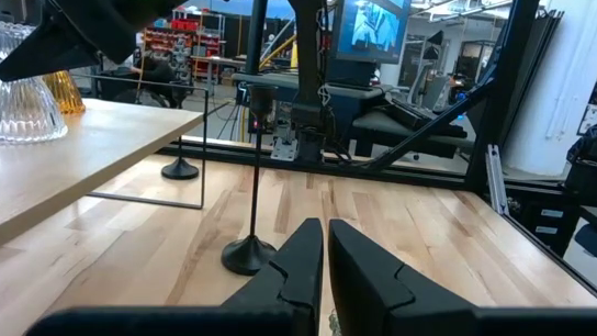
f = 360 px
[request] Can you tell how far the spot at column 356, row 275 is from the camera?
[reply] 3.0 inches.
[request] Identify the one closer to the camera: the spot at column 362, row 332 or the spot at column 175, row 287.
[reply] The spot at column 362, row 332.
[request] Give me the depth of the spot at column 368, row 256.
[reply] 3.1 inches.
[request] How far off is the spot at column 362, row 332 from the spot at column 175, row 287?
[reply] 11.5 inches.
[request] Is the spot at column 374, row 254 more than 6 inches from where the picture was taken? (Y/N)
[reply] N.
[request] What's the depth to the spot at column 355, row 329?
[reply] 3.0 inches.
[request] Find the distance between the spot at column 430, row 291 and the camera.
[reply] 2.5 inches.
[request] If I drew a straight line from the spot at column 368, row 256 to the spot at column 430, row 291, how long would it be?
[reply] 0.7 inches.
